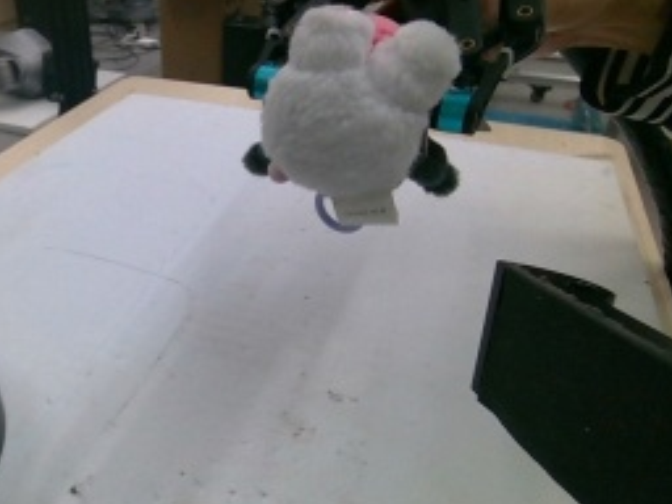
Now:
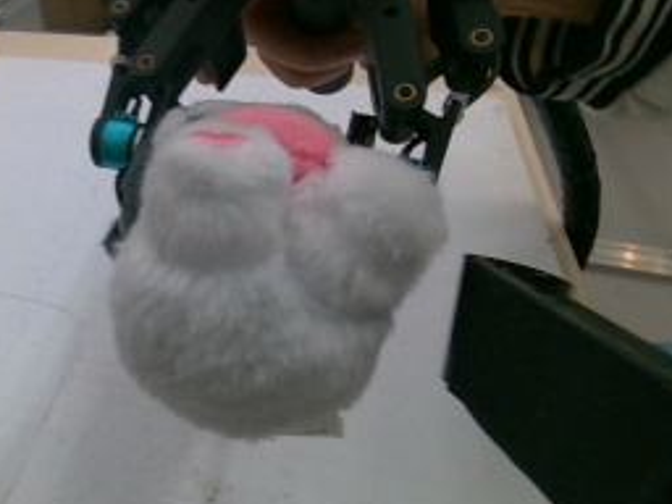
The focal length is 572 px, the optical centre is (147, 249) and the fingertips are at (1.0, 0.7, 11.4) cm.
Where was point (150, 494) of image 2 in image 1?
[244, 424]
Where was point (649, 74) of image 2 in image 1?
out of view
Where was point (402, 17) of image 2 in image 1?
[472, 0]
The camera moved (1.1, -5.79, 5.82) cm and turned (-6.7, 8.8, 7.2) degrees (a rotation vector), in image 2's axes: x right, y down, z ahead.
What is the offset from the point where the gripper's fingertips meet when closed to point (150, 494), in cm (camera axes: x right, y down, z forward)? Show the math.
Same point in image 1: (244, 424)
Lens distortion: small
With the camera's turn undone = (244, 424) rotated by (6.7, -8.8, -7.2) degrees = (170, 343)
Parallax in y = 343 - 494 = -151 px
Pixels from centre = 343 - 249 = 94 px
Depth = (focal length · move down - pixels from centre · move ahead) / parallax = (572 · (-5.79) - 94 · 5.82) / (-151) = (-3311.88 - 547.08) / (-151) = -3858.96 / (-151) = 25.6 cm
Right of the camera ≈ 0.2 cm
Down from the camera ≈ 11.1 cm
Offset = (right, down, depth) - fingertips = (0.2, 11.1, 25.6) - (1.0, 0.7, 11.4) = (-0.8, 10.4, 14.2) cm
Is that point where the fingertips would close? no
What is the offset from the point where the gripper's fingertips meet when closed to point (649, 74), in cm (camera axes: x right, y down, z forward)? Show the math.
Same point in image 1: out of view, so can't triangulate
Estimated depth ≈ 22.8 cm
Right of the camera ≈ 20.2 cm
Down from the camera ≈ -7.0 cm
Offset = (right, down, depth) - fingertips = (20.2, -7.0, 22.8) - (1.0, 0.7, 11.4) = (19.2, -7.7, 11.4) cm
Is that point where the fingertips would close? no
